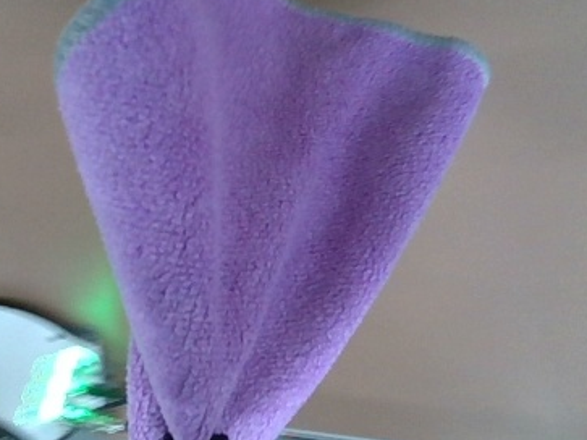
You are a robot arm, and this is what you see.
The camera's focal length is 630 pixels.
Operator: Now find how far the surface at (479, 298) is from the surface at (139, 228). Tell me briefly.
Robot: approx 16.2 inches
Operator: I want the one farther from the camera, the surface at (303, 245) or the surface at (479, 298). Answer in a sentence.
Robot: The surface at (479, 298) is further away.
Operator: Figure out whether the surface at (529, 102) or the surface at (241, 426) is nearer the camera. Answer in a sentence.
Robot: It looks like the surface at (241, 426) is nearer.
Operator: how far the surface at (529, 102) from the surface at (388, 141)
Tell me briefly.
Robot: ~6.8 inches
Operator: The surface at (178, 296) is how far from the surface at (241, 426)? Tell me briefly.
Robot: About 1.5 inches, straight-line.
